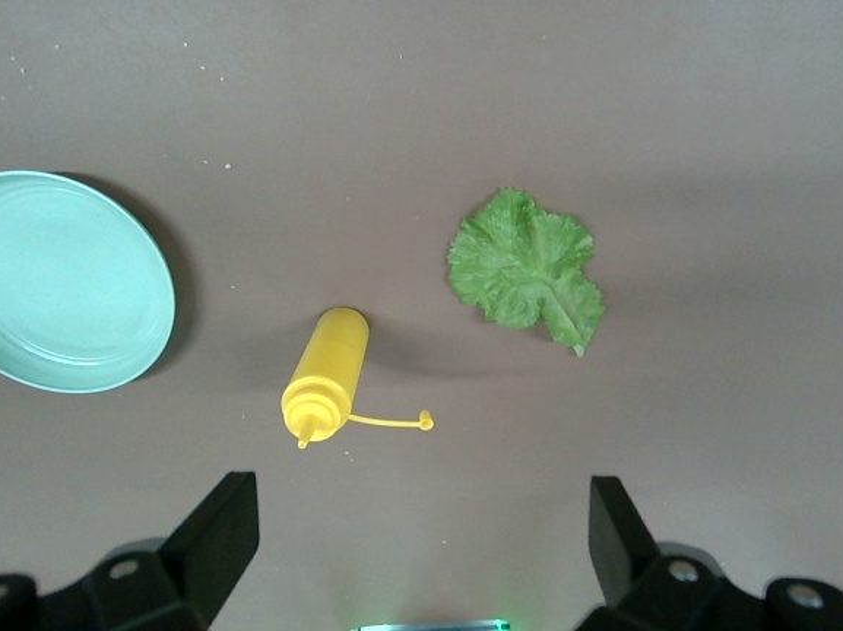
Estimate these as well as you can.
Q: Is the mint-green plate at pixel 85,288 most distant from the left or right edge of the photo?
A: right
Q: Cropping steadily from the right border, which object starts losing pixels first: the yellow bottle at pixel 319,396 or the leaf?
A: the leaf
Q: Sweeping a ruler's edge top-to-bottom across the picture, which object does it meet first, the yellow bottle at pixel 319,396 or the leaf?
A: the leaf
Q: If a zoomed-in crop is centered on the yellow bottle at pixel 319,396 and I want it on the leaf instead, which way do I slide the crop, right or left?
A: right
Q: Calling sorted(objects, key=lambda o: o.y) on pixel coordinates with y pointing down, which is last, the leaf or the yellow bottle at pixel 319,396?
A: the yellow bottle
